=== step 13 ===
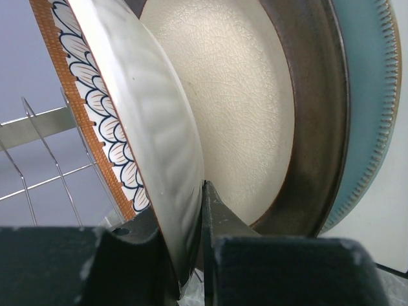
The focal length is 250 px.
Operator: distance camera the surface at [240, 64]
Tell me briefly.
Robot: About 138 mm from the camera.
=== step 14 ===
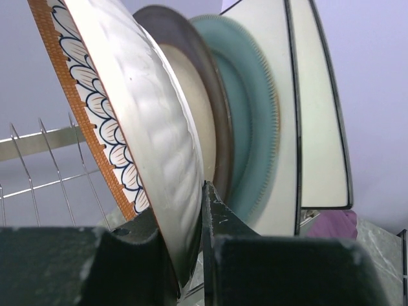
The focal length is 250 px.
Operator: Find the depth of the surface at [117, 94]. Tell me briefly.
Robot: Close to 67 mm.
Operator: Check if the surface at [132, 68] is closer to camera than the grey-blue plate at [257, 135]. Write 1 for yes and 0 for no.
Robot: 1
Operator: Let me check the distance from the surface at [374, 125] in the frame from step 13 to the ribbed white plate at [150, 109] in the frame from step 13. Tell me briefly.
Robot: Looks like 101 mm.
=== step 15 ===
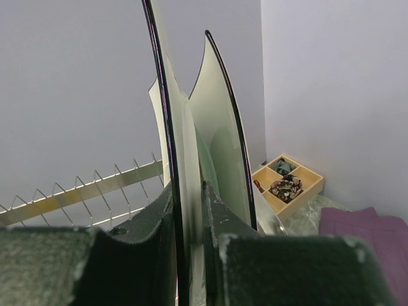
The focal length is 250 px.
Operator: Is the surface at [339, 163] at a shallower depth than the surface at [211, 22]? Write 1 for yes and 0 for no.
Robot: 0
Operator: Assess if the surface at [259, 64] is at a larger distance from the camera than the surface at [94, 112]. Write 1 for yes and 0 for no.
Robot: 1
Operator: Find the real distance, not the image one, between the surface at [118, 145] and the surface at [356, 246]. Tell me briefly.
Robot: About 563 mm apart.
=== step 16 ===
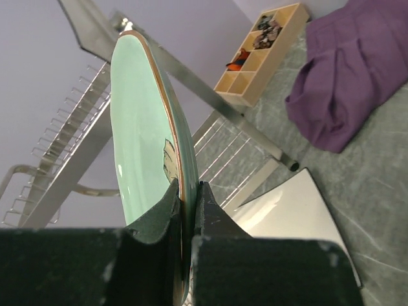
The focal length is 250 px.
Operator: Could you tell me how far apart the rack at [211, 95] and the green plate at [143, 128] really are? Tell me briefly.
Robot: About 197 mm apart.
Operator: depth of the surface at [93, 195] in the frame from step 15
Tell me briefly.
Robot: Close to 401 mm.
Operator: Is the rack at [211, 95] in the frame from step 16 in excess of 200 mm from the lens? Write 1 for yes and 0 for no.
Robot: 1
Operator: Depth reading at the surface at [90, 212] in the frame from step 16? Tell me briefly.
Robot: The surface at [90, 212] in the frame from step 16 sits about 742 mm away.
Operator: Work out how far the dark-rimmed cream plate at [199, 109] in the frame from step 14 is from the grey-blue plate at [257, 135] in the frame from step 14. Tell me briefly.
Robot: Around 51 mm.
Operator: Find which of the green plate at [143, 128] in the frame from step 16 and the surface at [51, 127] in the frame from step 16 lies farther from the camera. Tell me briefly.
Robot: The surface at [51, 127] in the frame from step 16 is the more distant one.
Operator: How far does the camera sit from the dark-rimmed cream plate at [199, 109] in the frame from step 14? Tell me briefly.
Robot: Approximately 170 mm.
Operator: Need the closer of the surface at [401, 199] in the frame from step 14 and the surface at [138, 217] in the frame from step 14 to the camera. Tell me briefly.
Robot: The surface at [138, 217] in the frame from step 14 is closer.
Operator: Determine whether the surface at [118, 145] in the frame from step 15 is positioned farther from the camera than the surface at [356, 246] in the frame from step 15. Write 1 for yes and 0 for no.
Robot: 1
